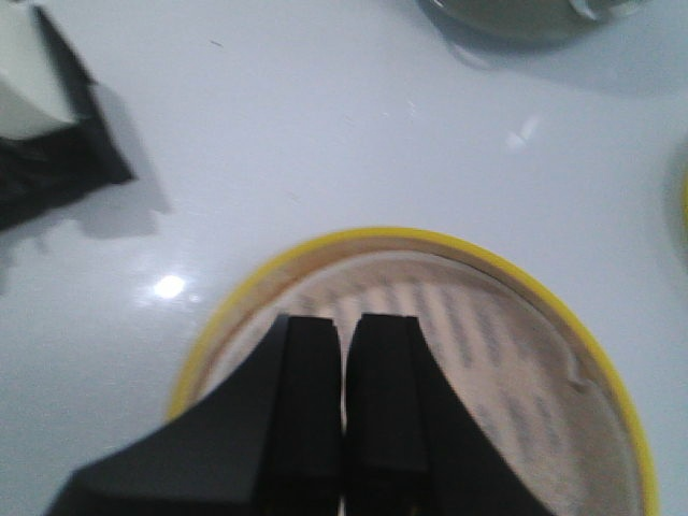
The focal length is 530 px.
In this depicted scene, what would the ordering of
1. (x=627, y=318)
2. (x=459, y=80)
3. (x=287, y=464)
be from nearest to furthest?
(x=287, y=464), (x=627, y=318), (x=459, y=80)

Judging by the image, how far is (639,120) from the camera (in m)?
0.461

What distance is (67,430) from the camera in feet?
1.158

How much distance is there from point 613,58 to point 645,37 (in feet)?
0.146

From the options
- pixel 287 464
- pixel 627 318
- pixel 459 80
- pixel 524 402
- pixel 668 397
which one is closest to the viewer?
pixel 287 464

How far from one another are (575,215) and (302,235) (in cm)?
21.8

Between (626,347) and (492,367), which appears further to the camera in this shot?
(626,347)

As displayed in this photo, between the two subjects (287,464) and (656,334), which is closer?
(287,464)

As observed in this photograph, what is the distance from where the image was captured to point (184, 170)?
441 millimetres

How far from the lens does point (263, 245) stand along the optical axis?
412mm

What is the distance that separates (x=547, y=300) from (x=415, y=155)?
0.201m

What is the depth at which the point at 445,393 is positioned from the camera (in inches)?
3.49

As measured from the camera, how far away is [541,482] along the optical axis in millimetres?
273

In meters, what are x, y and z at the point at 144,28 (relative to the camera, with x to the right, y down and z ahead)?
(-0.191, -0.196, 0.506)

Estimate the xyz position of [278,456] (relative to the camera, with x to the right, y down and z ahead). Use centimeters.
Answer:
(-0.9, 3.1, 7.4)

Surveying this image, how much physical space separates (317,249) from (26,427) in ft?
0.789

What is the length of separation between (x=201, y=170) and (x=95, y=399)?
0.191 m

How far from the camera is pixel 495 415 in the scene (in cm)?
28.5

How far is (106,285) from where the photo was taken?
39.8cm

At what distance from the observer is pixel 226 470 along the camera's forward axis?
65 mm

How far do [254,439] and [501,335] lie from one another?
0.794ft

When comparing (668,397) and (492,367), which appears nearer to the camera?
(492,367)

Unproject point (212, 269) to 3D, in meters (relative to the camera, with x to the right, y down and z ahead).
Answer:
(-0.102, 0.027, 0.404)
